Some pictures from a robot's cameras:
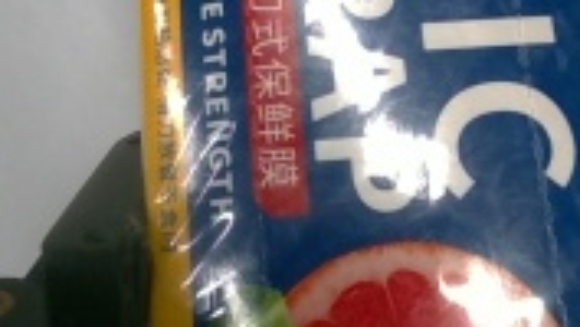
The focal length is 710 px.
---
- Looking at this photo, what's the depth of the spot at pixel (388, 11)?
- 8.1 cm from the camera.
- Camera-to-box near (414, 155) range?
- Approximately 7.7 cm.
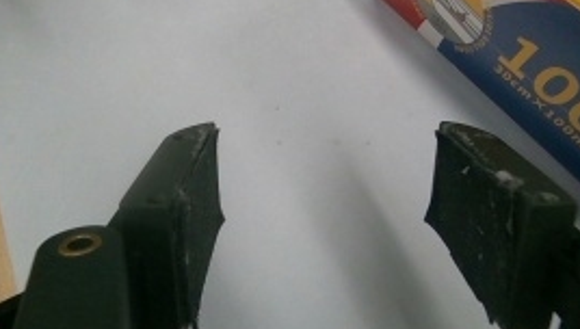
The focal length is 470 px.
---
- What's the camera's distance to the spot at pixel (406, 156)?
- That's 15.2 cm.
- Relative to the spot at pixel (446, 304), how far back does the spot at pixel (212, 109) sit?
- Approximately 3.7 cm.
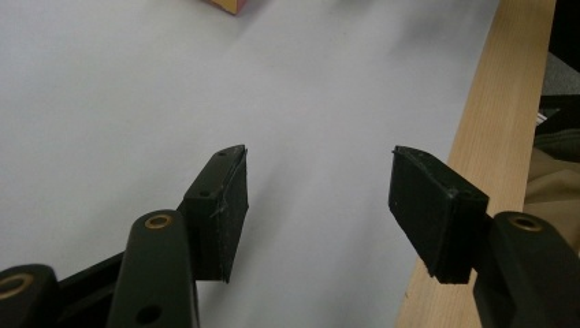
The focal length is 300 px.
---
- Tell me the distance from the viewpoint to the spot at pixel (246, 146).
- 15.7 cm from the camera.
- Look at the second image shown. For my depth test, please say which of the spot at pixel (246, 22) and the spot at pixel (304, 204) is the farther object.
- The spot at pixel (246, 22), by depth.
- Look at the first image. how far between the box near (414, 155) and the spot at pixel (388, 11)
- About 1.7 cm apart.
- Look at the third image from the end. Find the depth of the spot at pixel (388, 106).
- Approximately 7.8 cm.
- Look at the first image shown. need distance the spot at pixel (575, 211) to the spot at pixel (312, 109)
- 3.0 cm or so.
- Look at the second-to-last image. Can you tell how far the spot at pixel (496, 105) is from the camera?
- The depth is 15.4 cm.
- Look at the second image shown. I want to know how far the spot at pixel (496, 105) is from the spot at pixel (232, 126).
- About 9.0 cm.
